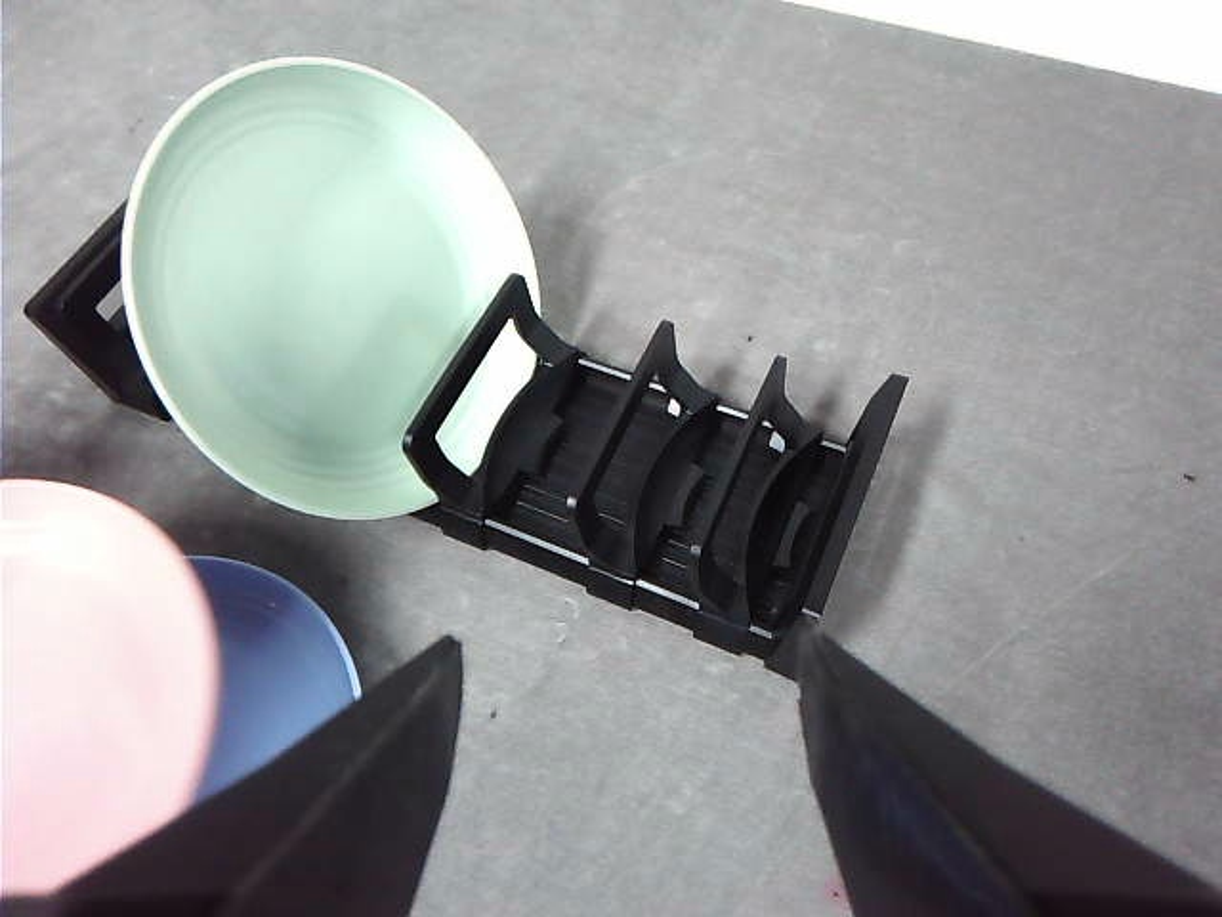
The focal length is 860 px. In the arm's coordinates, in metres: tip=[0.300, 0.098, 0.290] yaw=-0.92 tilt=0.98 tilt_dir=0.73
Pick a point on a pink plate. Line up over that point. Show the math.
Pink plate: at (111, 660)
Where the gripper would land: (699, 913)
Error right in the image: about -0.212 m
Error up in the image: about 0.073 m
Image right, in the arm's axes = (cos(yaw), sin(yaw)) = (cos(-0.92), sin(-0.92)) = (0.606, -0.796)
Image up, in the arm's axes = (-sin(yaw), cos(yaw)) = (0.796, 0.606)
Move = error right * image right + error up * image up = -0.212 * (0.606, -0.796) + 0.073 * (0.796, 0.606) = (-0.070, 0.213) m
New position = tip + move = (0.300, 0.098) + (-0.070, 0.213) = (0.230, 0.311) m
Length of the move = sqrt((-0.070)^2 + 0.213^2) = 0.224 m
Lined up already (within 0.02 m)? 0.224 >= 0.02, so no
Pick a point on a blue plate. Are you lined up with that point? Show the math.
Blue plate: at (287, 660)
Where the gripper would land: (699, 913)
Error right in the image: about -0.180 m
Error up in the image: about 0.100 m
Image right, in the arm's axes = (cos(yaw), sin(yaw)) = (cos(-0.92), sin(-0.92)) = (0.606, -0.796)
Image up, in the arm's axes = (-sin(yaw), cos(yaw)) = (0.796, 0.606)
Move = error right * image right + error up * image up = -0.180 * (0.606, -0.796) + 0.100 * (0.796, 0.606) = (-0.029, 0.204) m
New position = tip + move = (0.300, 0.098) + (-0.029, 0.204) = (0.271, 0.302) m
Length of the move = sqrt((-0.029)^2 + 0.204^2) = 0.206 m
Lined up (within 0.02 m)? 0.206 >= 0.02, so no
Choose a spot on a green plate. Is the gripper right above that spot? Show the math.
Green plate: at (319, 230)
Where the gripper would land: (699, 913)
Error right in the image: about -0.158 m
Error up in the image: about 0.264 m
Image right, in the arm's axes = (cos(yaw), sin(yaw)) = (cos(-0.92), sin(-0.92)) = (0.606, -0.796)
Image up, in the arm's axes = (-sin(yaw), cos(yaw)) = (0.796, 0.606)
Move = error right * image right + error up * image up = -0.158 * (0.606, -0.796) + 0.264 * (0.796, 0.606) = (0.114, 0.286) m
New position = tip + move = (0.300, 0.098) + (0.114, 0.286) = (0.414, 0.384) m
Length of the move = sqrt(0.114^2 + 0.286^2) = 0.308 m
Lined up (within 0.02 m)? 0.308 >= 0.02, so no
